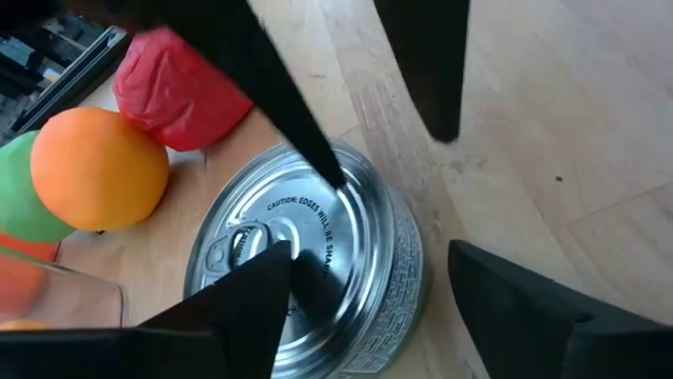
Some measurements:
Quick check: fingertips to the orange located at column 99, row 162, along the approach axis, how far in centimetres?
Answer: 8cm
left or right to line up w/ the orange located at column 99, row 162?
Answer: Left
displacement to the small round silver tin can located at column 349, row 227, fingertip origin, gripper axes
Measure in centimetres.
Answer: Left 1cm, up 1cm, back 0cm
